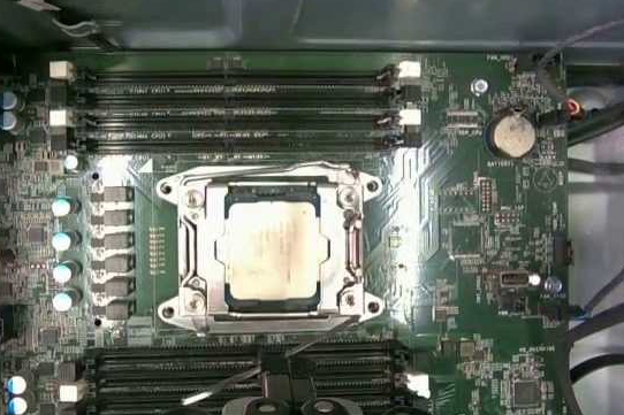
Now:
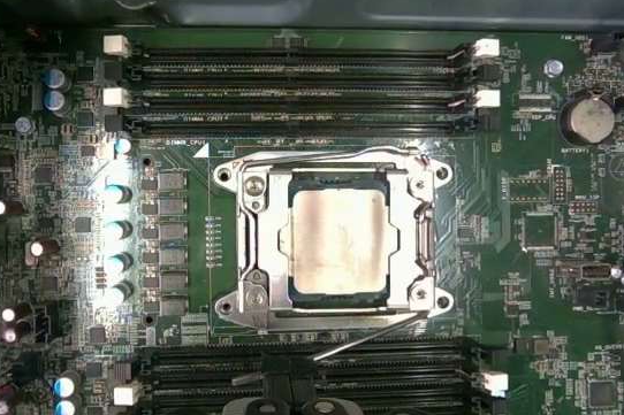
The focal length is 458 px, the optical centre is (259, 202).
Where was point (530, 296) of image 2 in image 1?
[457, 301]
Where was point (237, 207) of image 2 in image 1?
[178, 218]
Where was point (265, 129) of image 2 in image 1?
[205, 145]
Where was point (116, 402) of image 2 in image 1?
[62, 399]
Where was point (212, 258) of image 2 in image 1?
[155, 265]
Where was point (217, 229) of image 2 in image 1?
[160, 238]
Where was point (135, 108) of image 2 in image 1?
[80, 128]
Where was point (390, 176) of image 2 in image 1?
[321, 189]
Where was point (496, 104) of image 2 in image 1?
[418, 122]
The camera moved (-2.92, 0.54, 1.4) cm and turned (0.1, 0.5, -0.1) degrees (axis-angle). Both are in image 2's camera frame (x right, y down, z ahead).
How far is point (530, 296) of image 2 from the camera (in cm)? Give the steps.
Match in image 1: (457, 301)
Lens distortion: small
Corrected for the turn = (457, 301) rotated by (-0.1, -0.5, 0.1) degrees = (452, 302)
Shift in x = 452 - 530 = -78 px
Pixels from centre = 452 - 259 = 193 px
Depth = (focal length * move right - pixels from centre * move ahead) / shift = (458 * (-2.92) - 193 * 1.4) / (-78) = (-1337.36 - 270.2) / (-78) = -1607.56 / (-78) = 20.6 cm
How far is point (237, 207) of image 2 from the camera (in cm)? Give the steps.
Match in image 1: (178, 218)
Lens distortion: small
Corrected for the turn = (178, 218) rotated by (-0.1, -0.5, 0.1) degrees = (174, 219)
Shift in x = 174 - 237 = -63 px
Pixels from centre = 174 - 259 = -85 px
Depth = (focal length * move right - pixels from centre * move ahead) / shift = (458 * (-2.92) - (-85) * 1.4) / (-63) = (-1337.36 - (-119)) / (-63) = -1218.36 / (-63) = 19.3 cm
